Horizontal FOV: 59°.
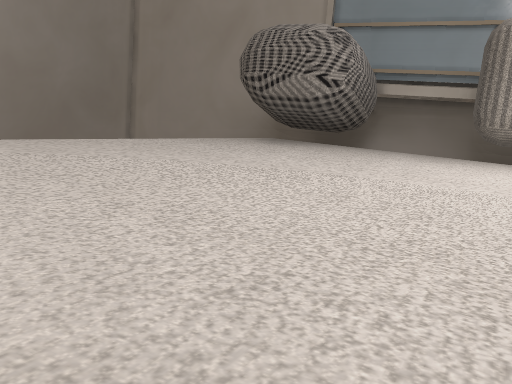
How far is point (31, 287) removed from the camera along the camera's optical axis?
9.11 inches

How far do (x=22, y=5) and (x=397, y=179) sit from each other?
7.047 feet

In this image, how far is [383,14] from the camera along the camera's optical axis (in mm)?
2109

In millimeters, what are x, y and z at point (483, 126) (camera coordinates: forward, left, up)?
(1588, -798, 230)

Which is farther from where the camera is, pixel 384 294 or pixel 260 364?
pixel 384 294

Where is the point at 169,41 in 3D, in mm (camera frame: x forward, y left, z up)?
(2735, 523, 910)

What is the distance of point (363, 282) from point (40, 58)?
2483 mm

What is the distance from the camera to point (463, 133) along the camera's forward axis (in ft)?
6.606

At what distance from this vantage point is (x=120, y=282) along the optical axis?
248 mm

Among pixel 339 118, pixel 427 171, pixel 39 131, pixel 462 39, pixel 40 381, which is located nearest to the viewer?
pixel 40 381

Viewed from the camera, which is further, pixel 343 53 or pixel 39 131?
pixel 39 131

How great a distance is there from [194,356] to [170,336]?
1.9cm

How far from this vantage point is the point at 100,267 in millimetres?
268

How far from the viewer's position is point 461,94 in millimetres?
1803

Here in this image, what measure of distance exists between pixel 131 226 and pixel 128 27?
276.2 cm

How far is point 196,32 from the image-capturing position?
2.635 metres

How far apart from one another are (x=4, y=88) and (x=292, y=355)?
7.956 feet

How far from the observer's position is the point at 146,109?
2.878 meters

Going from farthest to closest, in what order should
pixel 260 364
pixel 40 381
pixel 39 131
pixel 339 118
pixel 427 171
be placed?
pixel 39 131, pixel 339 118, pixel 427 171, pixel 260 364, pixel 40 381

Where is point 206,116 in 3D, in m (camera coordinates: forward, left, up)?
(2.664, 0.291, 0.445)

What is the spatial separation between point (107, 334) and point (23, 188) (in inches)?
13.36

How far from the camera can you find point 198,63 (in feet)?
8.698

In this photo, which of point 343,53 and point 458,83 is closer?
point 343,53
